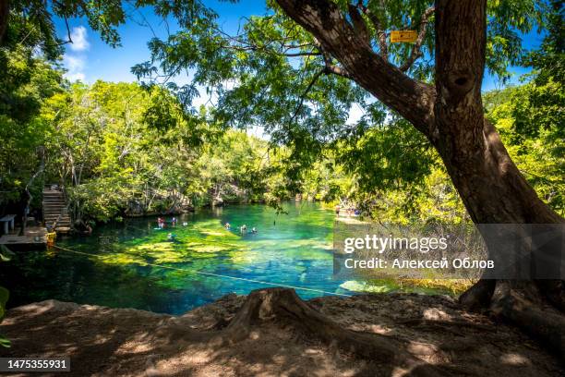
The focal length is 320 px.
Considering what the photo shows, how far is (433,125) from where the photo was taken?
2.91m

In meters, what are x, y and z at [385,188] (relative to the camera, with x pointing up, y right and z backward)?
(-0.01, 1.90, -5.98)

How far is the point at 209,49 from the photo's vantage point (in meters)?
5.27

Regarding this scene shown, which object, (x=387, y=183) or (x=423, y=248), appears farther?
(x=423, y=248)

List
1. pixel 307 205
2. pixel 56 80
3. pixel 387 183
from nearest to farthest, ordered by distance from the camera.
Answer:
pixel 387 183 < pixel 56 80 < pixel 307 205

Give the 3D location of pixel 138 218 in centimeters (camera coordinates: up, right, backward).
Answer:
(-236, -1137, -2550)

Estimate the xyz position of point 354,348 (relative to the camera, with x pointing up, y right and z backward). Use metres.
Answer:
(-1.29, 0.58, -2.61)

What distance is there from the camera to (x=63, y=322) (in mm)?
4133

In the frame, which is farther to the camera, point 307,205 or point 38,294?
point 307,205

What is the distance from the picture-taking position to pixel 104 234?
19391 mm

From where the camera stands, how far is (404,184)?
19.0 ft

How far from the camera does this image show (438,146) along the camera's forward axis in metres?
2.97

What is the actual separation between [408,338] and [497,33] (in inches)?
183

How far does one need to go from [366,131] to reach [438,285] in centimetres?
786

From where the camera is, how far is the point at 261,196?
20.6 ft

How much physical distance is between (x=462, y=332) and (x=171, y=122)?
4.71m

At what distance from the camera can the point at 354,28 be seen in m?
3.45

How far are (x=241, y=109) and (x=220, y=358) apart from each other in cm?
444

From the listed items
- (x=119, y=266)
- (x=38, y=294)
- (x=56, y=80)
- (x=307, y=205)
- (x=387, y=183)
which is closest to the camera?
(x=387, y=183)

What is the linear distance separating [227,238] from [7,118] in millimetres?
11830

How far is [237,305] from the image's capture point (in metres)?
4.39

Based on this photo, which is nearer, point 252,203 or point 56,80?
point 56,80

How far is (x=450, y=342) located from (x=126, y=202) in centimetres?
2483
